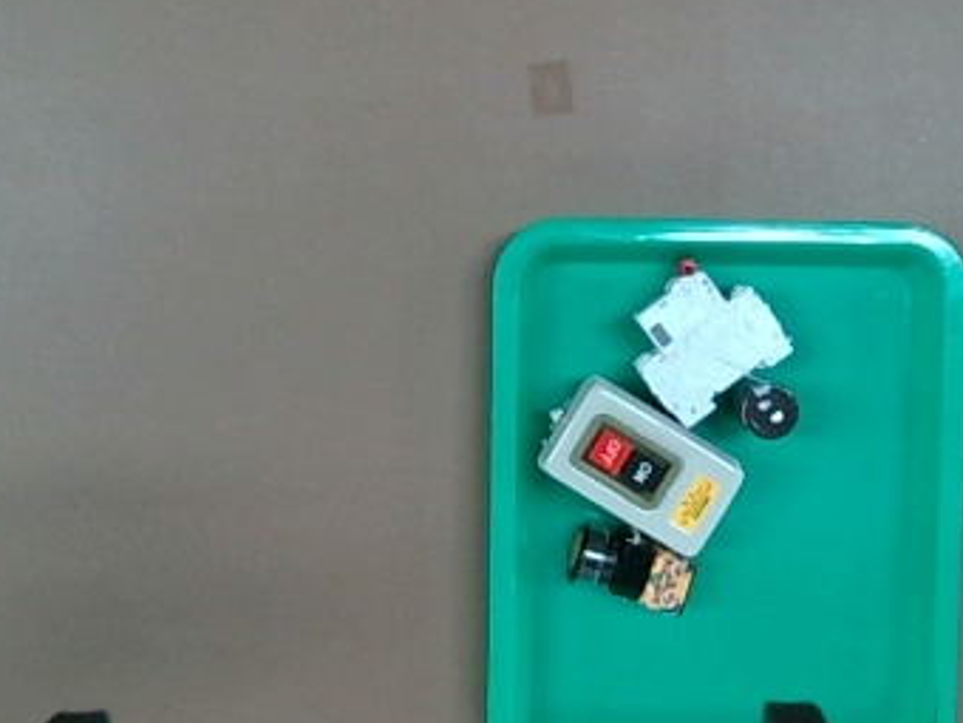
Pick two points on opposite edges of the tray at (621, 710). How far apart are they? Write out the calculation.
Real span: about 26.2 cm
Edge pixels: (490, 513), (960, 521)
Span in the image = sqrt((960 - 490)^2 + (521 - 513)^2) = 470 px
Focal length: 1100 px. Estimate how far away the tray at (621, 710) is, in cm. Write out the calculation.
Depth = focal length * real span / span in the image = 1100 * 26.2 / 470 = 61.3 cm
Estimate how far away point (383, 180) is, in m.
0.62
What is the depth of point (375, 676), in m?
0.64
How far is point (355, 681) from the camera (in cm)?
63.7
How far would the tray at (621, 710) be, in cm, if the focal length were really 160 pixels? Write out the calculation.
Depth = focal length * real span / span in the image = 160 * 26.2 / 470 = 8.9 cm
